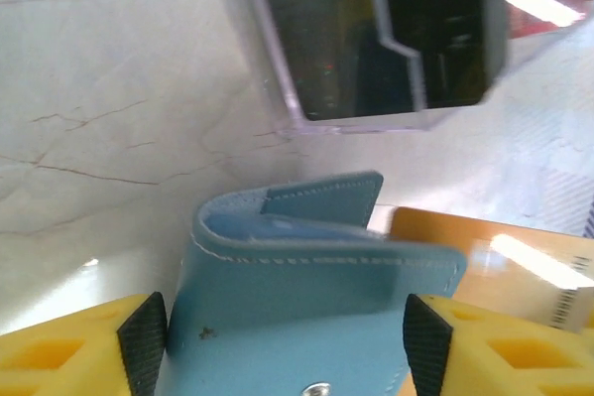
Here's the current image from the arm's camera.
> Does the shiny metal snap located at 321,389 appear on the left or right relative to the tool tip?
Right, no doubt.
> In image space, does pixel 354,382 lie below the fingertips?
Yes.
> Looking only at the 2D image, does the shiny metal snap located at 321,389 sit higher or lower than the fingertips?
In the 2D image, the shiny metal snap located at 321,389 appears lower than the fingertips.
